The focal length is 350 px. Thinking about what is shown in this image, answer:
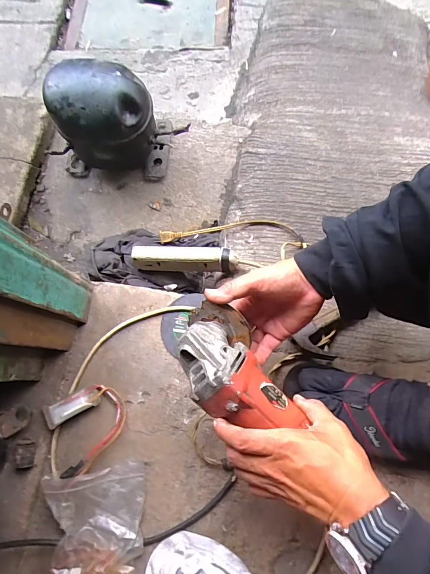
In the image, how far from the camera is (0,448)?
1.490ft

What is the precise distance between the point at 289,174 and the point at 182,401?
455 millimetres

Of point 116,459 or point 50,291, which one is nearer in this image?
point 50,291

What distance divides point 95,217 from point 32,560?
1.817 ft

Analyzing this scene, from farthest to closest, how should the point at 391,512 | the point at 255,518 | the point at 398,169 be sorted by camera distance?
the point at 398,169
the point at 255,518
the point at 391,512

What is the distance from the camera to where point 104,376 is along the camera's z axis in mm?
526

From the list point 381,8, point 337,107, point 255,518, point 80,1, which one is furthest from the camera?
point 80,1

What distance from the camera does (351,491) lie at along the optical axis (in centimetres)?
30.6

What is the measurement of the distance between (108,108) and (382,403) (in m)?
0.59

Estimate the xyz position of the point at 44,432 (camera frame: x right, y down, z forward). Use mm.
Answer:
(-244, 207, 494)

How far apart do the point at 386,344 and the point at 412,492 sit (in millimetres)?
198

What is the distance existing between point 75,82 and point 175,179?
0.24m

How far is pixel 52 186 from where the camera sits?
0.71m

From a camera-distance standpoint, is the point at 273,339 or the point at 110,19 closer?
the point at 273,339

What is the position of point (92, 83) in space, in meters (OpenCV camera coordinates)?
(-0.197, -0.326, 0.554)

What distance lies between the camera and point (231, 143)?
0.72m

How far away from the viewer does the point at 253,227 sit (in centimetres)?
62.8

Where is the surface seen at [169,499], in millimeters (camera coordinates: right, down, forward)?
(-64, 294, 485)

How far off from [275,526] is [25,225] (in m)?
0.68

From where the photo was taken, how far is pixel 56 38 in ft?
3.50

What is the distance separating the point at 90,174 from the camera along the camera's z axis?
712 millimetres

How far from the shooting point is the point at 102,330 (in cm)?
54.2
